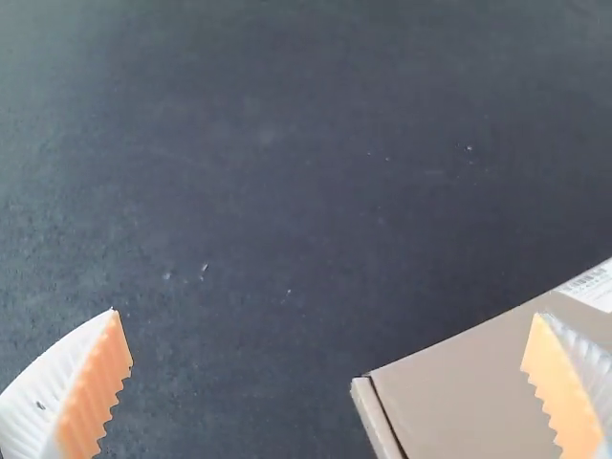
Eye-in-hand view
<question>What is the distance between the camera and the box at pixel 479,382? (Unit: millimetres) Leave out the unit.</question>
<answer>208</answer>
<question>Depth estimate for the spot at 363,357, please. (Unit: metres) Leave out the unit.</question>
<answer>0.301</answer>
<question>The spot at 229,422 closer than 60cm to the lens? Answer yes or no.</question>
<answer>yes</answer>
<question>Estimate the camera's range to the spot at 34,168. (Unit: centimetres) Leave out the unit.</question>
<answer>36.1</answer>
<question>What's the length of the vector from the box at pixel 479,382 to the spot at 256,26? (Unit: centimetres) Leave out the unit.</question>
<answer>33.7</answer>
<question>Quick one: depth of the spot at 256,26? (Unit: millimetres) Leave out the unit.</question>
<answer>409</answer>
